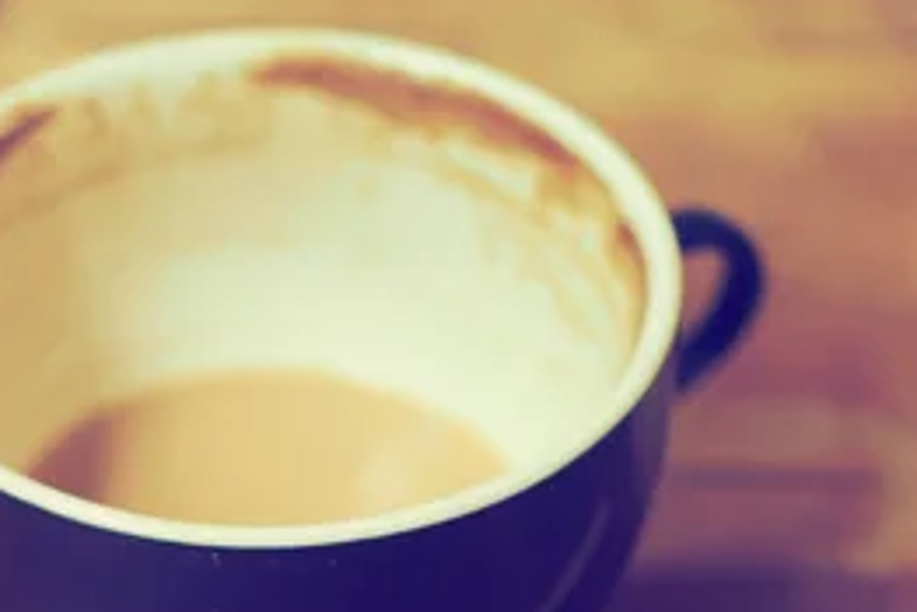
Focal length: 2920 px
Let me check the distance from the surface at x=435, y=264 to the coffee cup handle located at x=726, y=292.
1.8 in

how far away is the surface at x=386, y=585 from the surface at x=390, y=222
3.6 in

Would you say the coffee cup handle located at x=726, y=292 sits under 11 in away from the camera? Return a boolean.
false

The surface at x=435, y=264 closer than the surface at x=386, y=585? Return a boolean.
false

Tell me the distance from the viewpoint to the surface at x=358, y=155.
14.9 in

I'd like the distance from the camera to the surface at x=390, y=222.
15.2 in

